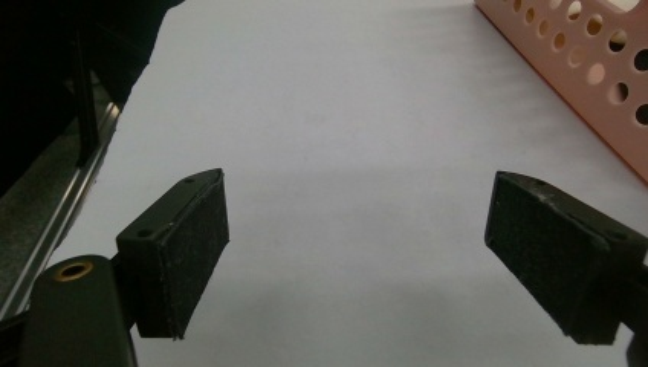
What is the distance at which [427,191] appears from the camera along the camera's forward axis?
14.2 centimetres

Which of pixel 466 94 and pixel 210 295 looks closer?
pixel 210 295

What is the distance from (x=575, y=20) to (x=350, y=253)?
160mm

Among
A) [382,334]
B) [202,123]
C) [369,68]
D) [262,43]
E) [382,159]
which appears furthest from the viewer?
[262,43]

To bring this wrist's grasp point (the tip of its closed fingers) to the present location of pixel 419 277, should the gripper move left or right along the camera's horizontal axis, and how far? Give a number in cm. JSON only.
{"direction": "right", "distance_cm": 2.4}

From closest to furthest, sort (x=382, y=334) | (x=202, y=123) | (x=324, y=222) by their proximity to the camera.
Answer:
(x=382, y=334) < (x=324, y=222) < (x=202, y=123)

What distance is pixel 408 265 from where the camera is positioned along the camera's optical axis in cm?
12.1

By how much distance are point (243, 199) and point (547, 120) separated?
0.507ft

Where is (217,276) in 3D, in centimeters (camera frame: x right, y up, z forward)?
(-3.9, -3.4, 12.2)

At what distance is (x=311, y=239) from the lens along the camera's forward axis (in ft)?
0.426

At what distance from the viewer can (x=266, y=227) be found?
0.441 ft

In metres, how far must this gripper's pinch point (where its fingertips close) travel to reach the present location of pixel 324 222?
0.028

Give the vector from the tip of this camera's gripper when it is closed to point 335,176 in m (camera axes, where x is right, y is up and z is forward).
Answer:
(-0.005, 0.005, 0.038)

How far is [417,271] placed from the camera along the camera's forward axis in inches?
4.68

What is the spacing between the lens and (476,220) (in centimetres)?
13.1

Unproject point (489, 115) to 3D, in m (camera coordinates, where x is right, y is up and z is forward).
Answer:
(0.086, 0.035, 0.171)

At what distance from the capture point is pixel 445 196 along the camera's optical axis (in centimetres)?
14.0

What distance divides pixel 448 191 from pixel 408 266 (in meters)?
0.040

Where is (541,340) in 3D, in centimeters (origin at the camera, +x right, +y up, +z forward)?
(6.8, -4.9, 10.2)

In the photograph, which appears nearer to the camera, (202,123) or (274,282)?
(274,282)

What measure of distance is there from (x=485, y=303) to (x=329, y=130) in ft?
0.337

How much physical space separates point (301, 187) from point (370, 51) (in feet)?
0.389

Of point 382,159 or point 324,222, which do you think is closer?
point 324,222

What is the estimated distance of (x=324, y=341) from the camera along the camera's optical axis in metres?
0.106

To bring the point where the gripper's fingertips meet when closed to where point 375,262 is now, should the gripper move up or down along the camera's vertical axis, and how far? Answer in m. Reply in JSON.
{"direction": "down", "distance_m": 0.027}

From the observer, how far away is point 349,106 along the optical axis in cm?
18.1
